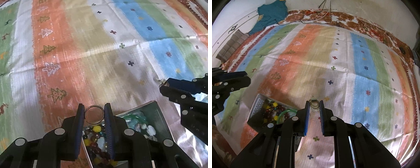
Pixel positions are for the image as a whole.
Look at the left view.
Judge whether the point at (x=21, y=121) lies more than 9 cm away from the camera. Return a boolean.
true
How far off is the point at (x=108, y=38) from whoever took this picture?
approx. 35 cm
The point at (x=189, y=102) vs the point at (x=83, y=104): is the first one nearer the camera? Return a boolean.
true
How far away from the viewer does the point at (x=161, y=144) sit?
approx. 7 cm
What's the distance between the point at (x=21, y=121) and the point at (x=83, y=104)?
approx. 14 cm
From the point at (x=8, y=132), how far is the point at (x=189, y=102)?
approx. 32 cm
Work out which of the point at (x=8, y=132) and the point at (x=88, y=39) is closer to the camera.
the point at (x=8, y=132)
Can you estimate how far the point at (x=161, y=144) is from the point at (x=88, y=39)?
approx. 32 cm
